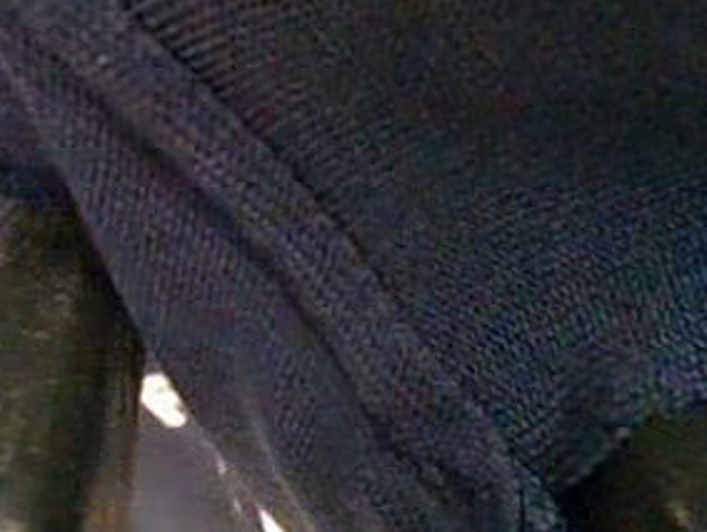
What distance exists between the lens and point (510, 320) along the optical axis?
6.8cm

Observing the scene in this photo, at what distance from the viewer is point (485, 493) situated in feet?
0.23

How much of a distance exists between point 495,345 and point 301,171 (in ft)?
0.06

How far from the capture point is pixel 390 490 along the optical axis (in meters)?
0.07

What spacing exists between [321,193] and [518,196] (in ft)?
0.04

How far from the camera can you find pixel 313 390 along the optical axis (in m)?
0.07

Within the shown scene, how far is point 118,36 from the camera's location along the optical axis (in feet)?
0.19

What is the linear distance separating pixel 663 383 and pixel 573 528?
12mm

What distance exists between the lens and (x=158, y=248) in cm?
6.9

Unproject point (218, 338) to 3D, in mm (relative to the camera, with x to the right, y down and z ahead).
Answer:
(-10, 5, 73)

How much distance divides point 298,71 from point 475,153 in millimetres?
13

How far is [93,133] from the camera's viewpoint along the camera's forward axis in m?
0.06

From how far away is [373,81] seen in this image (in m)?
0.06

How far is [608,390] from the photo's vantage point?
0.221 ft

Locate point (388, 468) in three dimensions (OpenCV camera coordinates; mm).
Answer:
(2, 14, 74)

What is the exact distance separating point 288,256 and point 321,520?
0.076 ft

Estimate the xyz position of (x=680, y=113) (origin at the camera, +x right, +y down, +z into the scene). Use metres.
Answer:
(0.020, -0.009, 0.063)
